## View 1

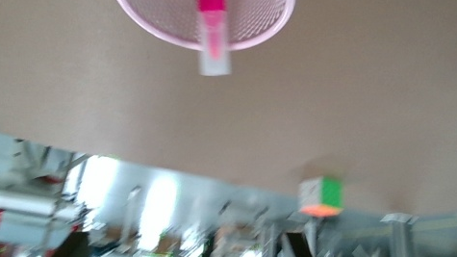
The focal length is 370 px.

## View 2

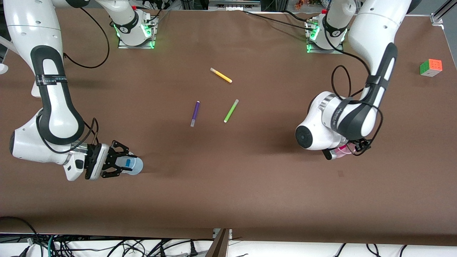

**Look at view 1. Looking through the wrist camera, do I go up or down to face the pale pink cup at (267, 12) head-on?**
Up

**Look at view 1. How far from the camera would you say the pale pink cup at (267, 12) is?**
18.0 centimetres

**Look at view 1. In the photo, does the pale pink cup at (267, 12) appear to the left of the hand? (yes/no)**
No

